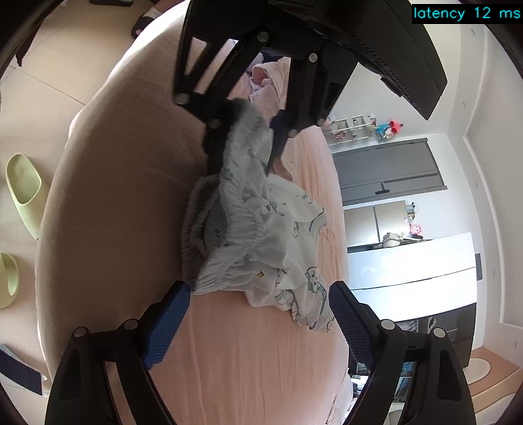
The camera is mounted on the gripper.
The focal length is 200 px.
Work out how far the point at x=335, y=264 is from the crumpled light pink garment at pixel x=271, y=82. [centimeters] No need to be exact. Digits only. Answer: 68
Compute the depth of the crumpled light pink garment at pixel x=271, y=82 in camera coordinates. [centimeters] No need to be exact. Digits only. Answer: 24
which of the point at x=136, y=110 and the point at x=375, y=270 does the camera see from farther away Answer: point at x=375, y=270
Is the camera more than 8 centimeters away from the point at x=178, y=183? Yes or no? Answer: Yes.
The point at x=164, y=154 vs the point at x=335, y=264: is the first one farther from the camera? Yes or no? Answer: No.
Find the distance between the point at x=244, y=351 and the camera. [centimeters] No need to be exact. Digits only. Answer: 17
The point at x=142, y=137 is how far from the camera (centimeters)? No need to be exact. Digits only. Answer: 11
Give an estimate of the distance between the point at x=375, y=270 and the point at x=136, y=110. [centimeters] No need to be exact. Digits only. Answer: 208
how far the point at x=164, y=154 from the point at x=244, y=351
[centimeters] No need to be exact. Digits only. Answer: 19
